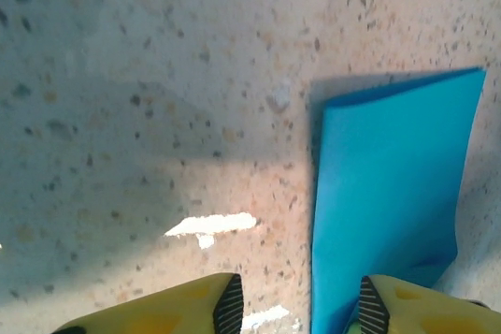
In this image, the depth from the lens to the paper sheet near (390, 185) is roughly 5.9 inches.
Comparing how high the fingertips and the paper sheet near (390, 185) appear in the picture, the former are lower.
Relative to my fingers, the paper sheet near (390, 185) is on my right.
